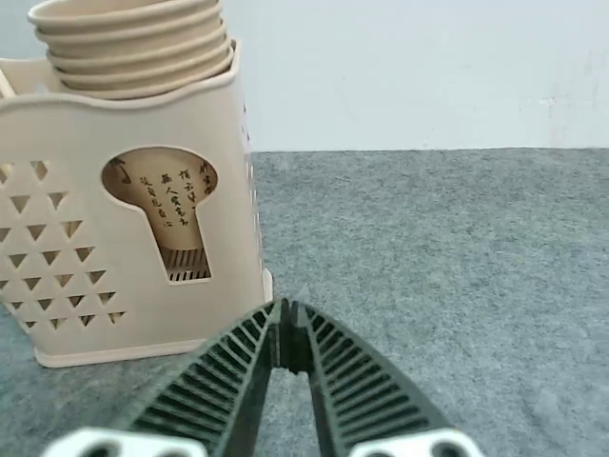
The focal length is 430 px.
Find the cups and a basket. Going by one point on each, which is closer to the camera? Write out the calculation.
Cups: at (133, 43), depth ≈ 15.0 cm
Basket: at (143, 219), depth ≈ 19.7 cm
Compare the depths: 15.0 < 19.7
Answer: cups
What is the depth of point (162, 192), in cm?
19.3
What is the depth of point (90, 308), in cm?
22.8
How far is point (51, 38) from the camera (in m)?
0.15
